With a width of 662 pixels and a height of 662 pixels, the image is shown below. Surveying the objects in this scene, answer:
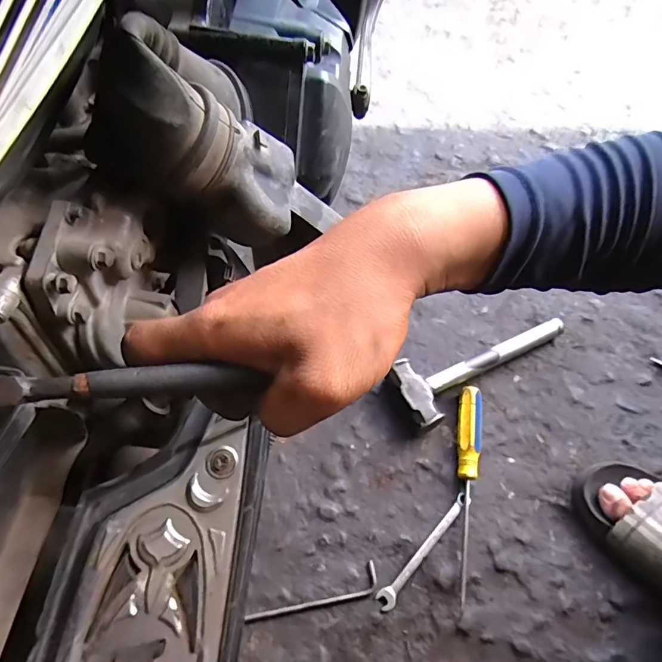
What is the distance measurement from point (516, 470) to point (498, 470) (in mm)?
23

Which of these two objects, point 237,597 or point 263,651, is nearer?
point 237,597

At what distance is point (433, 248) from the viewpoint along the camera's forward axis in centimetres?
18.5

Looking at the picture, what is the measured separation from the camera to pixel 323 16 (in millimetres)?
363

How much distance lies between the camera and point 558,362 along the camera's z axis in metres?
0.642

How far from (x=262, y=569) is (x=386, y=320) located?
44.2 centimetres

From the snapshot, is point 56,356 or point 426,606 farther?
point 426,606

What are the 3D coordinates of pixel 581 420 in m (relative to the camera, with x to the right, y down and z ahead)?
(0.332, 0.118, 0.607)

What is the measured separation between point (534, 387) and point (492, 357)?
69 mm

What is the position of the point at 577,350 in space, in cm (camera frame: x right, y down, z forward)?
(34.7, 2.8, 64.5)

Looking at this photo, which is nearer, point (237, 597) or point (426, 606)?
point (237, 597)

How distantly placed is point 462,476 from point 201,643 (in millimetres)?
377

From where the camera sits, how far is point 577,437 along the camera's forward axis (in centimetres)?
59.2

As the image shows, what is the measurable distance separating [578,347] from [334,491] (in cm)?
39.5

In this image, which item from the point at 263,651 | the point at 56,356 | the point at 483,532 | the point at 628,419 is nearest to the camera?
the point at 56,356

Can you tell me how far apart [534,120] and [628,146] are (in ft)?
2.497

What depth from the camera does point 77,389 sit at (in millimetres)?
178

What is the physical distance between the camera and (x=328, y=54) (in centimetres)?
35.0

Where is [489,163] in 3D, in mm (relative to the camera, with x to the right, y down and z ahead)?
(293, -308, 843)

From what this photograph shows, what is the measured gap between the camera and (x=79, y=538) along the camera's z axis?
0.891ft

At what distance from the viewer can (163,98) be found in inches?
7.80

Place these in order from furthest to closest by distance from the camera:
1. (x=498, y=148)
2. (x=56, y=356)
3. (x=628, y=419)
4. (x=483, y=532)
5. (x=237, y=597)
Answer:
(x=498, y=148) > (x=628, y=419) > (x=483, y=532) > (x=237, y=597) > (x=56, y=356)

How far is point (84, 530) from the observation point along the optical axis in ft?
0.898
